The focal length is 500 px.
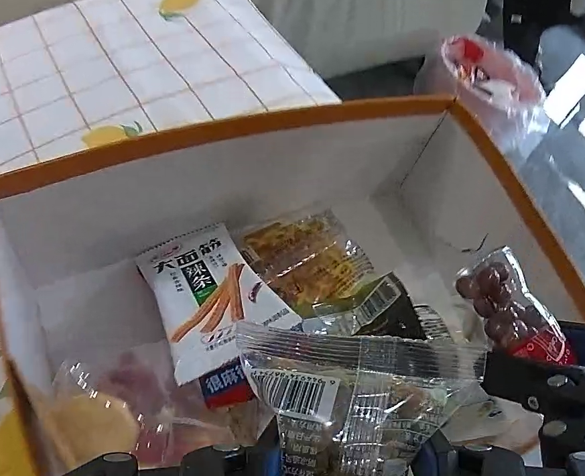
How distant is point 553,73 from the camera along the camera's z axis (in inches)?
65.11

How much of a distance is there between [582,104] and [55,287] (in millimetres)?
2054

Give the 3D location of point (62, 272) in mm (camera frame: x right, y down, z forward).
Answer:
(-149, 18, 300)

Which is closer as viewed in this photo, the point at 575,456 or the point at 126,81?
the point at 575,456

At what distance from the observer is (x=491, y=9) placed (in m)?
1.17

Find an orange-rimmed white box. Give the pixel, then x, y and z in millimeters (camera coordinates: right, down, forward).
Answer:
(221, 136), at (-38, -55, 263)

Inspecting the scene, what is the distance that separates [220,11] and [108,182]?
34.0 centimetres

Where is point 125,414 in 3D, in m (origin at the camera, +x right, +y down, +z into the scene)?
(-0.072, 0.071, 0.192)

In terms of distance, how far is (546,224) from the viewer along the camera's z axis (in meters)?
0.28

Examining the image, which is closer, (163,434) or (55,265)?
(163,434)

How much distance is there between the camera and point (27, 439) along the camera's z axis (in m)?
0.15

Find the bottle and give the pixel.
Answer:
(509, 310)

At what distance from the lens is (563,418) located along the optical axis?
12.5 centimetres

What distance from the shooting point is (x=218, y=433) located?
8.30 inches

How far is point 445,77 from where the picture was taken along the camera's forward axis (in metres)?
0.86

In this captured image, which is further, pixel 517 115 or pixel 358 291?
pixel 517 115

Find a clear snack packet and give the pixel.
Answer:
[355,397]

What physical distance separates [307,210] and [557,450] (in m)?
0.27

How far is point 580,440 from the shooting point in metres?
0.11

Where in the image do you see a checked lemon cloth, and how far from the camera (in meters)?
(53, 62), 0.421 meters

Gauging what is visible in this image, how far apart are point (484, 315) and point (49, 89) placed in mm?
402
